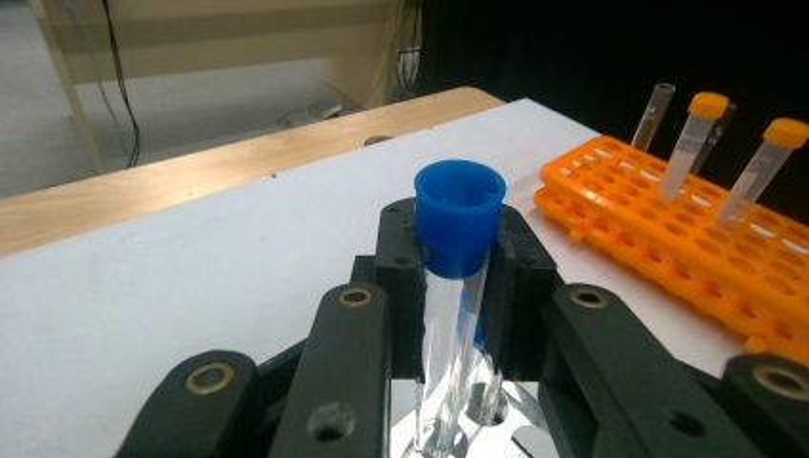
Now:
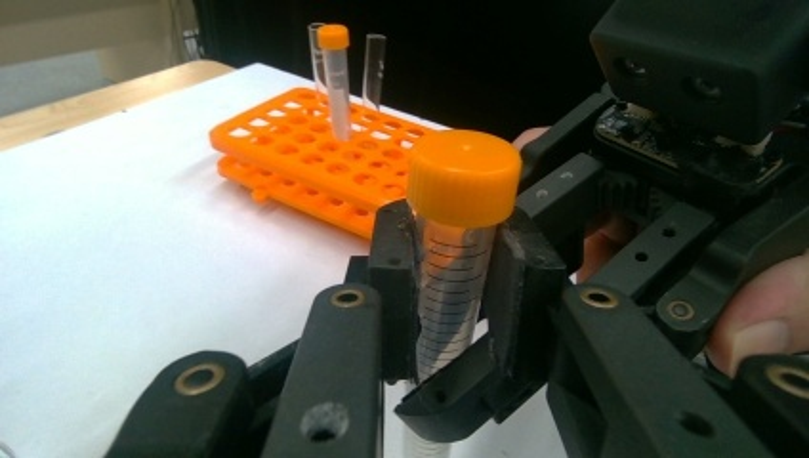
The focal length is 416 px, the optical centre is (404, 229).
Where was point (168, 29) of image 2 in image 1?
[388, 45]
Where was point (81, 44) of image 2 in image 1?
[320, 51]
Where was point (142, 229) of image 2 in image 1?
hidden
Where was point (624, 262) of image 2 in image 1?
out of view
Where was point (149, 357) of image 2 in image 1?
hidden
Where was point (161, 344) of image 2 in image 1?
hidden
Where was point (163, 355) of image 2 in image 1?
hidden
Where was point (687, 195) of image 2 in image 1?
out of view
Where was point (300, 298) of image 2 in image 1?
hidden
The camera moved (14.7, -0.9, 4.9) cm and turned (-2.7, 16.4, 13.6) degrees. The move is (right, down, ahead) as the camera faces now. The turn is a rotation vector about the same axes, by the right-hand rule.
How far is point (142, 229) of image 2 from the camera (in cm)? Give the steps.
Same point in image 1: hidden, so can't triangulate
Depth by eye ≈ 29.5 cm
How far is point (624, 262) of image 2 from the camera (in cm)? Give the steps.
Same point in image 1: out of view, so can't triangulate
Depth by eye ≈ 10.2 cm
